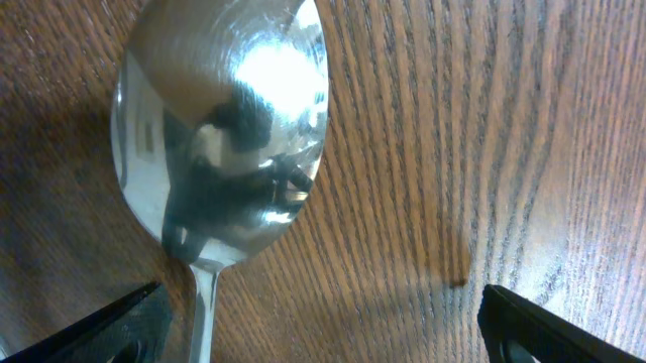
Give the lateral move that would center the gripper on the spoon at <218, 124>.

Left by 0.020 meters.

